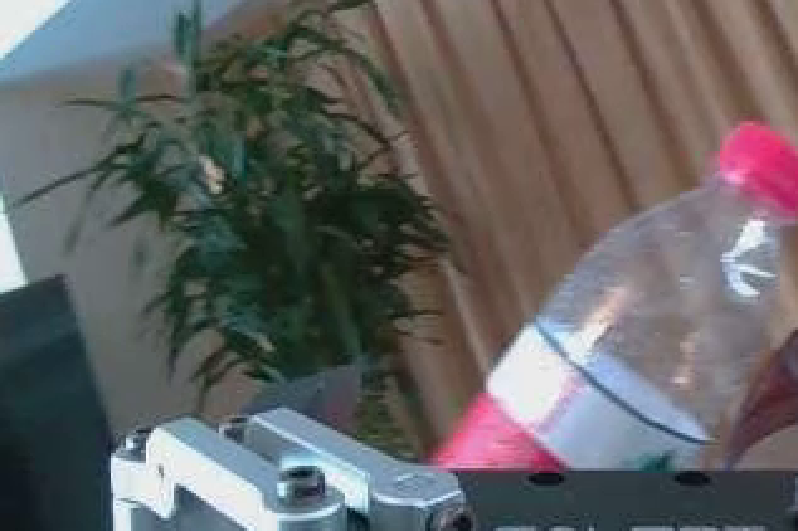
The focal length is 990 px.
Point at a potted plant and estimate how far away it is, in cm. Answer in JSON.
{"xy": [275, 200], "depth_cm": 218.2}
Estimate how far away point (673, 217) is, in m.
0.291
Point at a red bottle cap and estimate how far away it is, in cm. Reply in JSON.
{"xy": [756, 162], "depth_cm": 29.1}
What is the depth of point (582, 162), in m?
2.619
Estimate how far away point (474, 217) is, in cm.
277.7
